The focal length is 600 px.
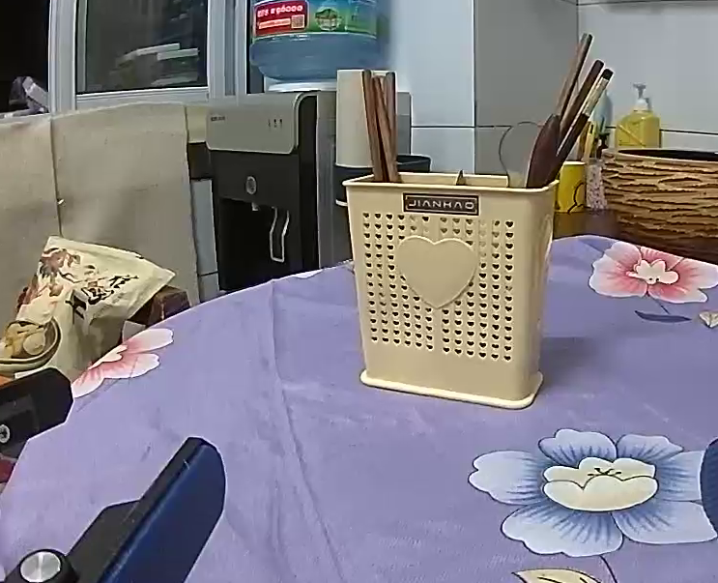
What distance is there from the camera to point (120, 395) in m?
0.447

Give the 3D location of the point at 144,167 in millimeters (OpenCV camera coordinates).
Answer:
(-444, -244, 1145)

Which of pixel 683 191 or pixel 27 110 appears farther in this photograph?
pixel 27 110

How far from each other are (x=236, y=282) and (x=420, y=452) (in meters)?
0.973

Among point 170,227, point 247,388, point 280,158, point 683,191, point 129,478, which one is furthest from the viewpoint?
point 170,227

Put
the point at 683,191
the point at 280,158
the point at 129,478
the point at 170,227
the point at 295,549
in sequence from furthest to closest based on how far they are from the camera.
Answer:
the point at 170,227, the point at 280,158, the point at 683,191, the point at 129,478, the point at 295,549

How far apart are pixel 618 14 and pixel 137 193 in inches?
43.84

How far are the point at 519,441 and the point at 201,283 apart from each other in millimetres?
1039

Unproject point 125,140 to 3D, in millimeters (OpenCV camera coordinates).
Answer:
(-477, -291, 1105)

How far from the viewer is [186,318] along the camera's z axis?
0.620m

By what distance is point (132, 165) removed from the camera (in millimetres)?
1128

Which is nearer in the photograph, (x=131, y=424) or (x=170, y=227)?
(x=131, y=424)

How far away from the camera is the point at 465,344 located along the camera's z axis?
0.407 m

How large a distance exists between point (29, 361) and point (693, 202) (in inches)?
34.60

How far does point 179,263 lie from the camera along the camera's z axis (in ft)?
4.066

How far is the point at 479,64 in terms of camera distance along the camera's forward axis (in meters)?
1.024

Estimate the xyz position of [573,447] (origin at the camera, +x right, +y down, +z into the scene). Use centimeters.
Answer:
(13.0, 9.8, 34.3)

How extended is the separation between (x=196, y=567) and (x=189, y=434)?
0.446 feet

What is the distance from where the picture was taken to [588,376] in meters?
0.434

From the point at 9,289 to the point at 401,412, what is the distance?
91.2 cm

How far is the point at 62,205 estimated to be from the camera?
3.410 feet

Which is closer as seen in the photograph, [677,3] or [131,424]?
[131,424]

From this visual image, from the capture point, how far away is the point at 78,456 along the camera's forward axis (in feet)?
1.185
